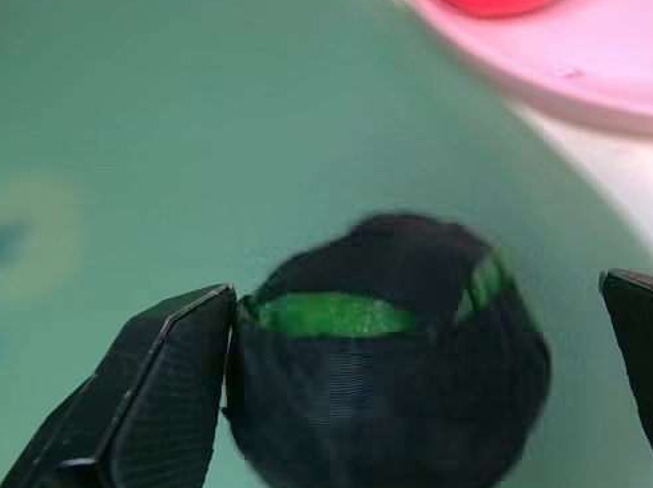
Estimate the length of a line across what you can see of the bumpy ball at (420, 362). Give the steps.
True size ≈ 5.5 cm
Endpoints: (244, 454), (524, 309)
Apparent size = sqrt((524 - 244)^2 + (454 - 309)^2) = 315 px
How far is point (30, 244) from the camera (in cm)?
16.6
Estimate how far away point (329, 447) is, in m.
0.075
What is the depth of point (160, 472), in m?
0.067
